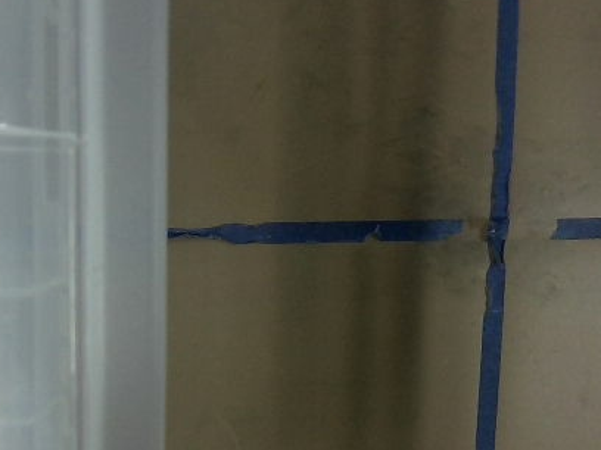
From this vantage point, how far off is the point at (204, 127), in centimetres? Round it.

31 cm from the camera.

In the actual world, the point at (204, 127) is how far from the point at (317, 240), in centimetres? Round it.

Around 7 cm.

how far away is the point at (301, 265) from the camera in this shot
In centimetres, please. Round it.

32 cm or so.

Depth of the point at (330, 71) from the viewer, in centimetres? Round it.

Approximately 31 cm.

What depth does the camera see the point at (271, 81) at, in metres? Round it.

0.31 m from the camera.

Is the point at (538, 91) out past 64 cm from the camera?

no

